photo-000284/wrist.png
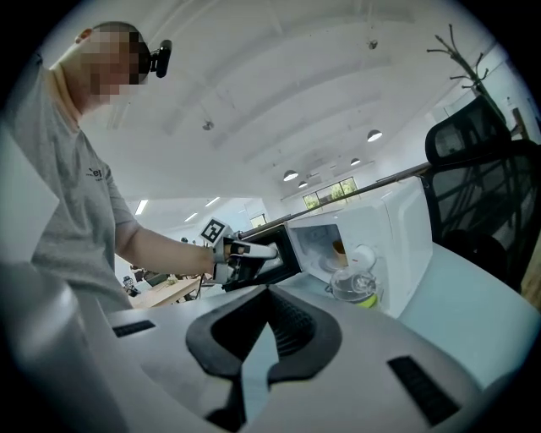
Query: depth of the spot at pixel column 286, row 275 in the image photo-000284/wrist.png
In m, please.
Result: 0.54m.
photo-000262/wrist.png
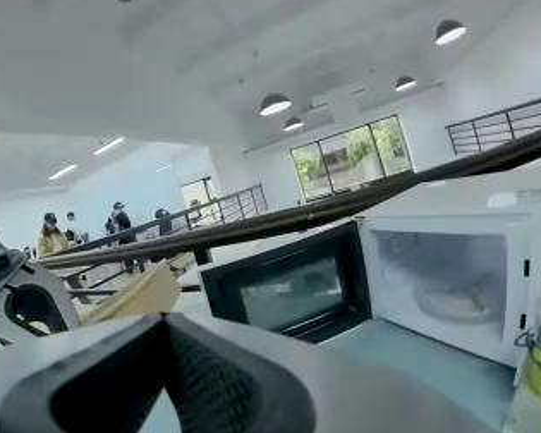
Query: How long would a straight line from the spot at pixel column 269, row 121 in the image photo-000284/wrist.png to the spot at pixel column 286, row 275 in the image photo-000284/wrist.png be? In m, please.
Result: 3.73m.
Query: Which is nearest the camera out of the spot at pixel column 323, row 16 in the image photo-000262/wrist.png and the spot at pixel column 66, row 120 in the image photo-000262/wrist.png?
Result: The spot at pixel column 66, row 120 in the image photo-000262/wrist.png.
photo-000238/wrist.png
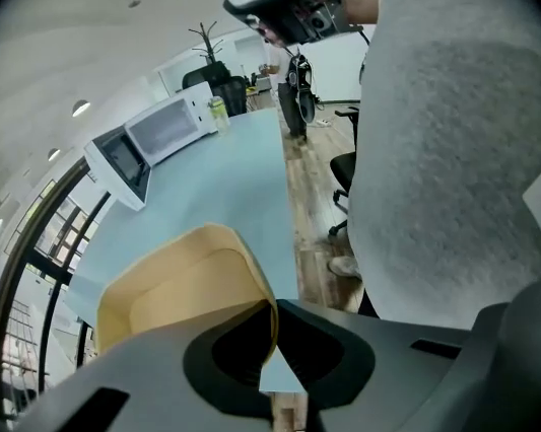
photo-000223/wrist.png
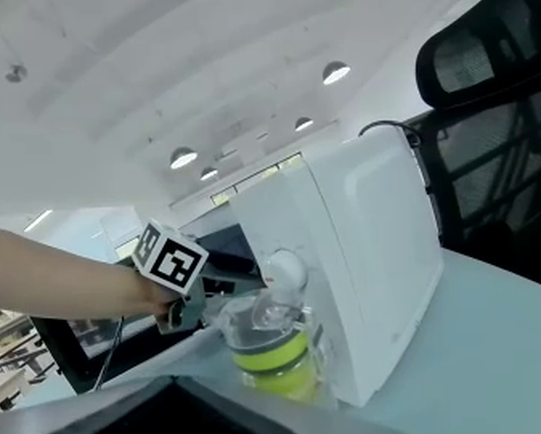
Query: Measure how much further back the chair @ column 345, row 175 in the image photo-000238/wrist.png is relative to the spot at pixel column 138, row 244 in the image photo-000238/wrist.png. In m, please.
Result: 0.47m.
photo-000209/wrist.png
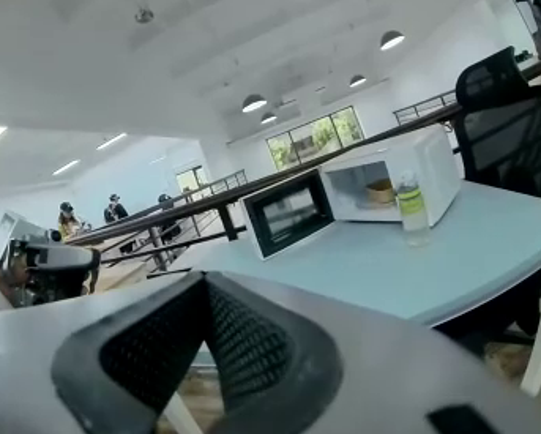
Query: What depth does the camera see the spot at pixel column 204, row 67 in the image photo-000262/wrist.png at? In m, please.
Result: 3.84m.
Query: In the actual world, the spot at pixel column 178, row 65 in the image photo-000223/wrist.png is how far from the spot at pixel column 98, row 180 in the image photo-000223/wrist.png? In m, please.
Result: 2.37m.
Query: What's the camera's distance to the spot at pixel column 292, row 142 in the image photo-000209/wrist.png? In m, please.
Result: 6.83m.
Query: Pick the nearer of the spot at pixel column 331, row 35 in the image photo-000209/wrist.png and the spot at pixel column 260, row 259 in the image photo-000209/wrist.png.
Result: The spot at pixel column 260, row 259 in the image photo-000209/wrist.png.
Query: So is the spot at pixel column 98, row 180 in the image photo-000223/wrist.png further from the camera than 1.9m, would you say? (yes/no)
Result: Yes.
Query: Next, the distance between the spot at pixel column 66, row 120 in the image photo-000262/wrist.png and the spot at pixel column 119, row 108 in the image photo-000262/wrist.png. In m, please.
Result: 0.82m.
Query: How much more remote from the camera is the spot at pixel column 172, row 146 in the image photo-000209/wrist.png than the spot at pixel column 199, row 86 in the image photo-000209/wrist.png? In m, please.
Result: 0.74m.
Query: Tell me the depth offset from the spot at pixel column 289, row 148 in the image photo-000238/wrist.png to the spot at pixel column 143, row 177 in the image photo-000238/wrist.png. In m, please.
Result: -1.47m.
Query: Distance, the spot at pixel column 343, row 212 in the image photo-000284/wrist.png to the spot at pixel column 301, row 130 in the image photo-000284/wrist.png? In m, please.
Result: 4.43m.
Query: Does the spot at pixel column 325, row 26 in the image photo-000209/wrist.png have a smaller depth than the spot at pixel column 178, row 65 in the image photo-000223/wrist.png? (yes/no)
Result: No.
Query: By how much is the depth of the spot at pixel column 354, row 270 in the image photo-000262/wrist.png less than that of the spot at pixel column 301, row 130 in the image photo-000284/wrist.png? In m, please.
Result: 2.91m.
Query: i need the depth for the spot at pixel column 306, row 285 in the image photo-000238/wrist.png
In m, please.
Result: 0.88m.
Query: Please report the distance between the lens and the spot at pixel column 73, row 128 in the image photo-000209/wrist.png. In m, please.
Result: 1.88m.
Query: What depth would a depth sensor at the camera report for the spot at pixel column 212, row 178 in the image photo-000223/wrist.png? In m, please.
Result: 6.90m.
